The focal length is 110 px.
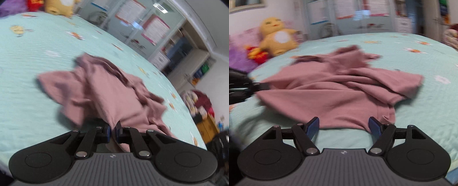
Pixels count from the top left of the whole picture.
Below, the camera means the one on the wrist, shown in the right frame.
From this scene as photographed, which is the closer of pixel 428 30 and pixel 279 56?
pixel 279 56

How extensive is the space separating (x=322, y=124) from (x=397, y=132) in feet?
0.315

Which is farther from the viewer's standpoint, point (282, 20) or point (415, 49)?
point (282, 20)

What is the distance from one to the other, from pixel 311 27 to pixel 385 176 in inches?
112.32

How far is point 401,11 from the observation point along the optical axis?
5.939 feet

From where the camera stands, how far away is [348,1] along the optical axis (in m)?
1.750

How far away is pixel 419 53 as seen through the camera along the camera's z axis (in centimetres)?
43.1

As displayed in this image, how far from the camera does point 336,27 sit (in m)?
2.170

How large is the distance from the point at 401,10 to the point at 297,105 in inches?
120.12

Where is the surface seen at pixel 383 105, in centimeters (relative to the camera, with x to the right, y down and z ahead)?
(5.7, 1.8, 14.6)

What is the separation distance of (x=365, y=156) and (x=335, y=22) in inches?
103.27

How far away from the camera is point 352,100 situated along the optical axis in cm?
15.7

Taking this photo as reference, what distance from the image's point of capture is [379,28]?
1.981m

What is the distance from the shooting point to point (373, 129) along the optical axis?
110 millimetres

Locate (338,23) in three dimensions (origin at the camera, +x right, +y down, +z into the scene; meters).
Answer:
(-0.129, -1.572, 2.103)

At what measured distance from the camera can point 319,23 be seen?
2.159 metres

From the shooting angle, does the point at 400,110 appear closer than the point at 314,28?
Yes
